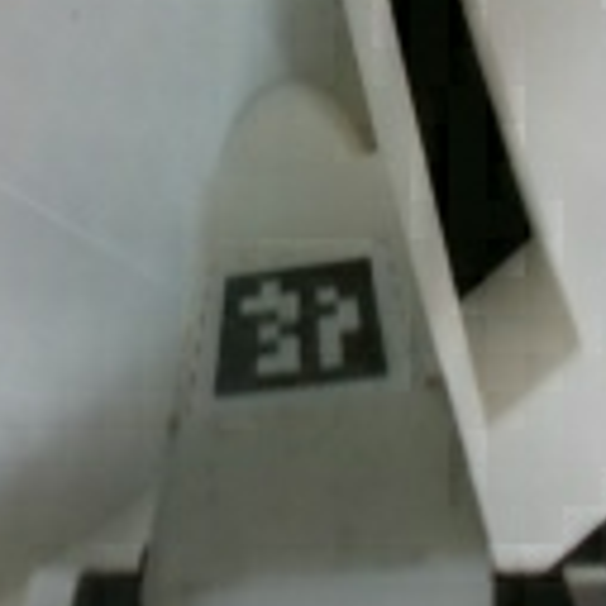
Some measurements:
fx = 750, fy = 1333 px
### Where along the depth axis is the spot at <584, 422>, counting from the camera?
13.8 cm

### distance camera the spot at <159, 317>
13.6 cm

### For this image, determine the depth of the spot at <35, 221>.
13.1 cm

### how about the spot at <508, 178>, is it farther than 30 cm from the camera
no

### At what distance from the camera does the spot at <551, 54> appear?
12.3 cm

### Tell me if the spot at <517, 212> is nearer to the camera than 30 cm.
yes

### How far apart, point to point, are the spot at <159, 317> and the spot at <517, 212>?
7.3 cm

